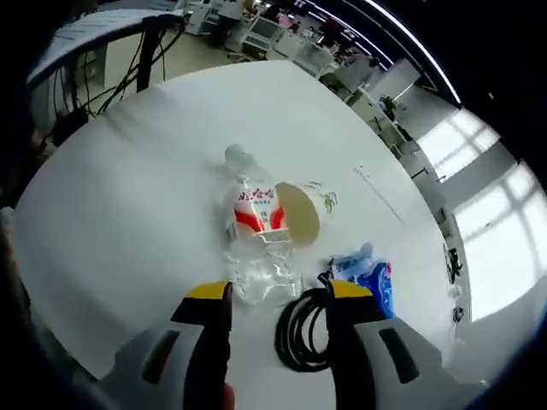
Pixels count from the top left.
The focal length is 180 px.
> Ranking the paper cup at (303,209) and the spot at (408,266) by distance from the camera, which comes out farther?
The spot at (408,266), by depth.
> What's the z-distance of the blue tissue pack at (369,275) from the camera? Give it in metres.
0.237 metres from the camera.
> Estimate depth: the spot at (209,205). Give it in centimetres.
Looks like 19.3 centimetres.
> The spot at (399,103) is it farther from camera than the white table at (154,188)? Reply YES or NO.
YES
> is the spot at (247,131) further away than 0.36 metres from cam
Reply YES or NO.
NO
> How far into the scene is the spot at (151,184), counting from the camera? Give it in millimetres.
Maybe 163 millimetres.
